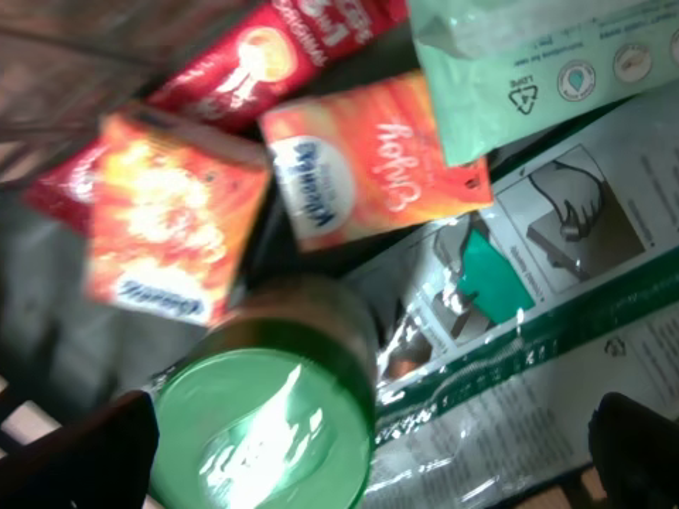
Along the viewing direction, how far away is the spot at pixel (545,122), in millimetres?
150 millimetres.
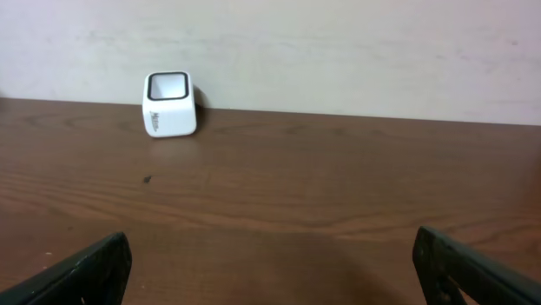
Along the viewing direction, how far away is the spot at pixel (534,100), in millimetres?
544 millimetres.
